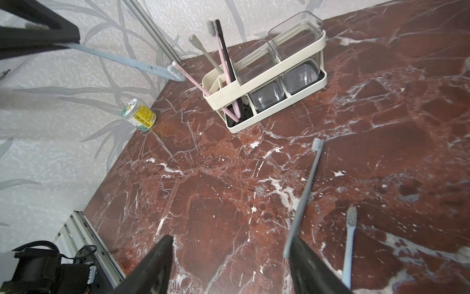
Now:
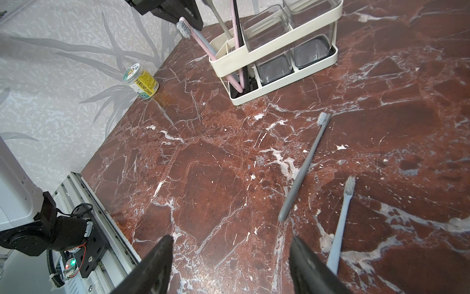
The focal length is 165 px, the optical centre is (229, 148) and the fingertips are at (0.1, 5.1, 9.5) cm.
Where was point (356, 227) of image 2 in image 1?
[364, 261]
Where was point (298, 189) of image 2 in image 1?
[300, 221]
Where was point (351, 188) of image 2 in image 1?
[353, 219]
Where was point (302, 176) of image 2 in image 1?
[303, 207]
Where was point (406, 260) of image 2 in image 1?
out of view
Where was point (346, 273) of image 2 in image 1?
out of view
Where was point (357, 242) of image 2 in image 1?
[367, 279]
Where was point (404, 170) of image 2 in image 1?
[404, 196]
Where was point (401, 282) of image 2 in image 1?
out of view
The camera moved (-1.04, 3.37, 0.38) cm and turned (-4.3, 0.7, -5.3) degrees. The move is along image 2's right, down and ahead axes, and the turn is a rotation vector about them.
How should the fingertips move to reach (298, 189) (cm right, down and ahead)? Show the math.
Same point in image 1: (300, 221)
Lens distortion: small, but non-square pixels can throw off triangulation
Estimated depth ≈ 24.4 cm
Right of the camera ≈ 10.2 cm
Down from the camera ≈ 5.7 cm
Offset = (right, down, depth) - fingertips = (10.2, 5.7, 24.4) - (0.1, 5.1, 9.5) = (10.1, 0.6, 14.9) cm
Between the fingers? no
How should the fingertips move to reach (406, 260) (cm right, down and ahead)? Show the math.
Same point in image 1: out of view, so can't triangulate
Estimated depth ≈ 17.4 cm
Right of the camera ≈ 18.7 cm
Down from the camera ≈ 11.0 cm
Offset = (right, down, depth) - fingertips = (18.7, 11.0, 17.4) - (0.1, 5.1, 9.5) = (18.6, 5.9, 7.9) cm
Between the fingers? no
